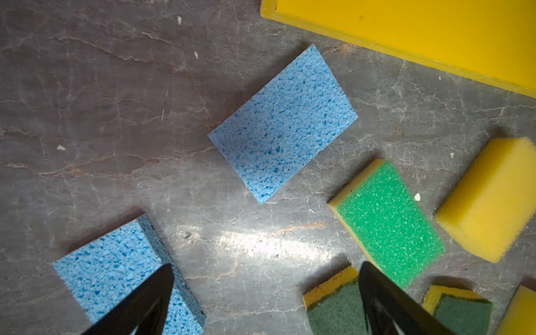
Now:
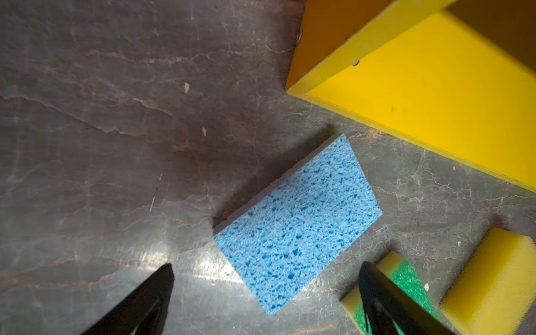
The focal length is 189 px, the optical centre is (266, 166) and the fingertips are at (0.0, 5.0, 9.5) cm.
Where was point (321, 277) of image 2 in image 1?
[307, 180]
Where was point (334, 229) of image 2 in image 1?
[312, 130]
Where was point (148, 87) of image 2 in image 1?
[151, 22]
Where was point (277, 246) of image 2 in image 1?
[261, 143]
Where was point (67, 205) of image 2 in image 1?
[105, 116]
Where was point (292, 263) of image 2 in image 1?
[276, 159]
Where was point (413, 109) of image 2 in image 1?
[383, 17]
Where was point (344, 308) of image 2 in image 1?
[332, 209]
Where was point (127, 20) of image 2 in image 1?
out of view
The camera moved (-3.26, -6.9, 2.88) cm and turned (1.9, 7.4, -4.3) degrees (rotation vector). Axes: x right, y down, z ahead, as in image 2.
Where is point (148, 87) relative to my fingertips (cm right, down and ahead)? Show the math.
Match in image 1: (151, 22)
Lens distortion: small, but non-square pixels can throw off triangulation
Depth by eye ≈ 12.2 cm
Right of the camera ≈ -7.6 cm
Down from the camera ≈ -4.8 cm
Offset = (right, down, depth) − fingertips = (-7.6, -4.8, 12.2) − (0.0, 5.0, 9.5) = (-7.6, -9.8, 2.7) cm
Would the fingertips close on that exact spot? no
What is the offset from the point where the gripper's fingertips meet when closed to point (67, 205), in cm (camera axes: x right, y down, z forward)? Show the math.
Match in image 1: (105, 116)
Lens distortion: small
Corrected for the turn = (105, 116) rotated by (-1.9, -7.4, 4.3) degrees = (64, 102)
Disparity in y = 102 − 205 = -103 px
Pixels from centre = 102 − 166 = -64 px
Depth = (focal length × move down − pixels from centre × move ahead) / disparity = (189 × (-6.9) − (-64) × 2.88) / (-103) = (-1304.1 − (-184.32)) / (-103) = -1119.78 / (-103) = 10.9 cm
Right of the camera ≈ -11.5 cm
Down from the camera ≈ 2.1 cm
Offset = (right, down, depth) − fingertips = (-11.5, 2.1, 10.9) − (0.0, 5.0, 9.5) = (-11.5, -2.9, 1.4) cm
Would the fingertips close on that exact spot? no
